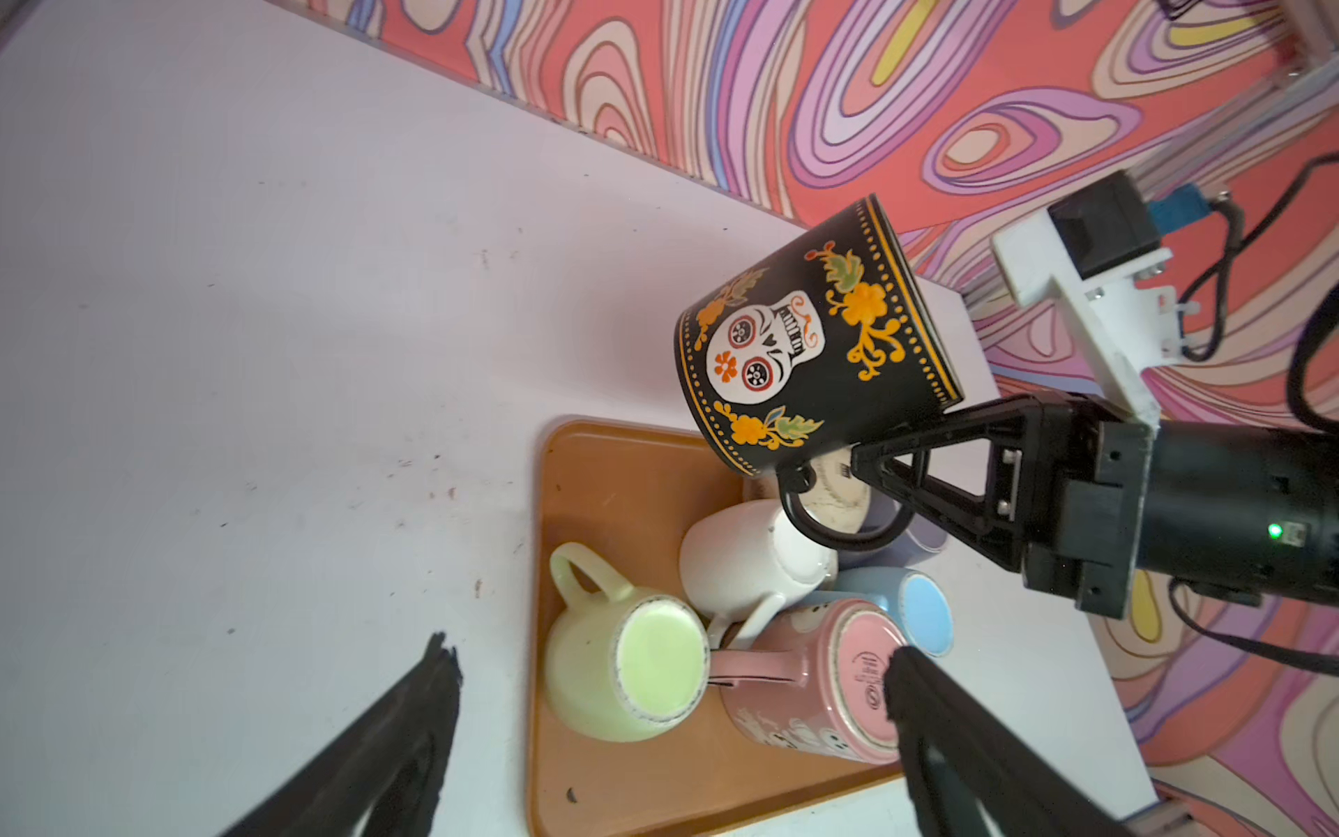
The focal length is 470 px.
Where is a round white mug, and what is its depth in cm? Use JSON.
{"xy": [750, 565], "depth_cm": 31.9}
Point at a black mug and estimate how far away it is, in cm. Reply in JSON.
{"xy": [811, 361], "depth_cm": 21.1}
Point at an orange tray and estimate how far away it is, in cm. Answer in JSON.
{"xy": [630, 483], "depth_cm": 38.9}
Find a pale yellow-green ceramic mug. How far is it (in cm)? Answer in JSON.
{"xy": [625, 652], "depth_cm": 23.7}
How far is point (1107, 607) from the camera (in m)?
0.17
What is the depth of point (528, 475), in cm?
35.6
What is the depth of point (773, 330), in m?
0.22
